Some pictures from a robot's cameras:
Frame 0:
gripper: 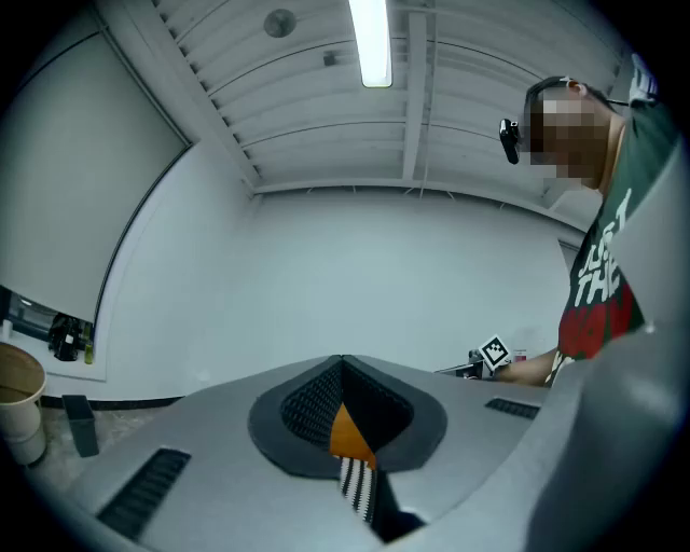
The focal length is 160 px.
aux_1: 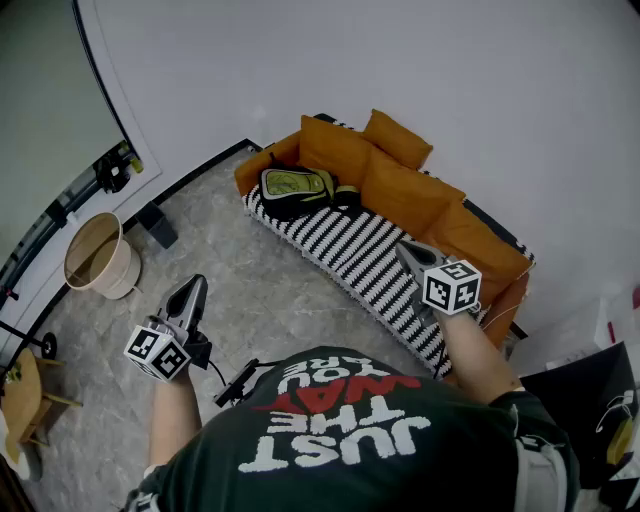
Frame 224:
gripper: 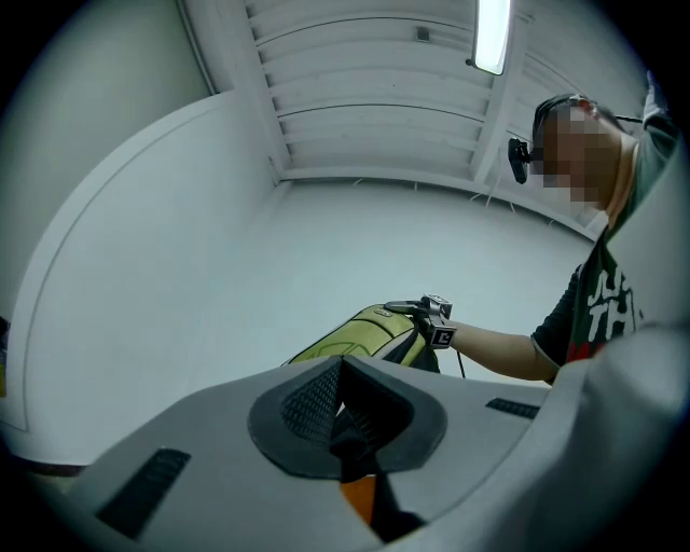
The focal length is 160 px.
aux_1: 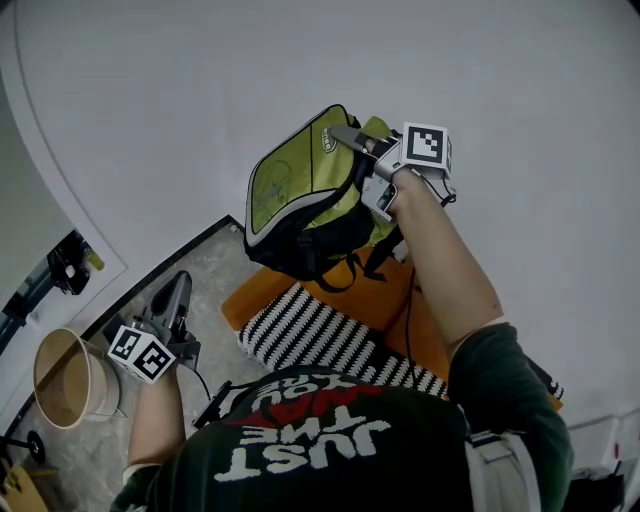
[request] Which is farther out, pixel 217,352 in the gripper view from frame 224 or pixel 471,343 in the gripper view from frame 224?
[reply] pixel 217,352 in the gripper view from frame 224
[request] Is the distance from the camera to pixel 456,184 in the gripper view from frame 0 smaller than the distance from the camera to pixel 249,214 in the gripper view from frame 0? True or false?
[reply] true
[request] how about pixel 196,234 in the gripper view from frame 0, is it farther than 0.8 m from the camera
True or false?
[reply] true
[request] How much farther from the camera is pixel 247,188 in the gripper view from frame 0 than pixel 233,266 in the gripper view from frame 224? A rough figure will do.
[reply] 0.6 m
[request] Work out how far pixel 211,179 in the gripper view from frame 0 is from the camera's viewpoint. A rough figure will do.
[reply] about 1.2 m
